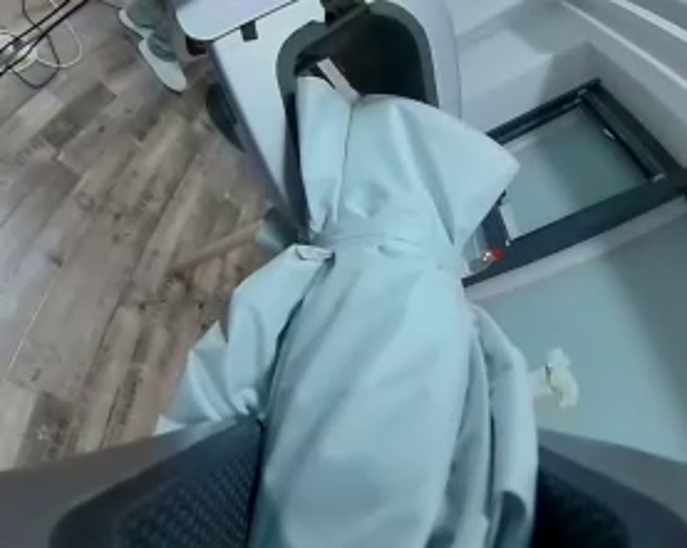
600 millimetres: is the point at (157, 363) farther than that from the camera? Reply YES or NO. YES
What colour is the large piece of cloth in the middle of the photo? Pale blue
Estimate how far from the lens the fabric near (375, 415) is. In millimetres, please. 92 millimetres
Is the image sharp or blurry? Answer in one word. Blurry
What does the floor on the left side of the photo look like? The floor has wood-look planks in greyish-brown tones.
